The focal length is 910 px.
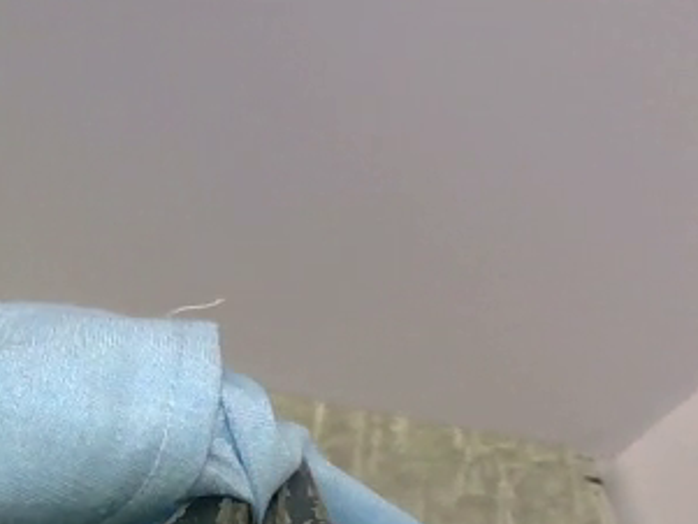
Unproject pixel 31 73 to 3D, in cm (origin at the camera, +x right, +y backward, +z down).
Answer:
(-19.5, -56.1, -11.5)

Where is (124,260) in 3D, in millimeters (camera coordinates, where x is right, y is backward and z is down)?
(-171, -686, 0)

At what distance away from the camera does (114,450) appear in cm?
11.9

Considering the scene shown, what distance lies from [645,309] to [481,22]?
0.374 m

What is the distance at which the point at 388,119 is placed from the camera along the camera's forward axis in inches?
25.19

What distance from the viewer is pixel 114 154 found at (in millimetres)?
617

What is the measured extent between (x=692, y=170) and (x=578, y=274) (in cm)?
12.8

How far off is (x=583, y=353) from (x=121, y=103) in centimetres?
51.6

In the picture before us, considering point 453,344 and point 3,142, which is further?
point 453,344

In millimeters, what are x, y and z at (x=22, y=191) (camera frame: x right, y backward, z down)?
(-225, -622, -48)

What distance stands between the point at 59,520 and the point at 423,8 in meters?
0.509

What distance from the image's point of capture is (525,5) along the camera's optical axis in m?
0.596

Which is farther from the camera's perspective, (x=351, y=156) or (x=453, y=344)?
(x=453, y=344)

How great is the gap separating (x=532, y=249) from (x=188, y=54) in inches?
13.25

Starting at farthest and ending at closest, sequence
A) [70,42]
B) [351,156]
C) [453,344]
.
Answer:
[453,344] > [351,156] > [70,42]

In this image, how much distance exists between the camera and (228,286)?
28.68 inches

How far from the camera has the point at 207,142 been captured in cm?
62.3

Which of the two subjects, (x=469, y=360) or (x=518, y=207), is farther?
(x=469, y=360)

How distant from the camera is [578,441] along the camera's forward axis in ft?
3.317

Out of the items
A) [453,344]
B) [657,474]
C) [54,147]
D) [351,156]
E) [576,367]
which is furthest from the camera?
[657,474]

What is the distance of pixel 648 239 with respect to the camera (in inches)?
30.78

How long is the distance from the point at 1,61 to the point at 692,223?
0.552 meters

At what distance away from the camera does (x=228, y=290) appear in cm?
73.3
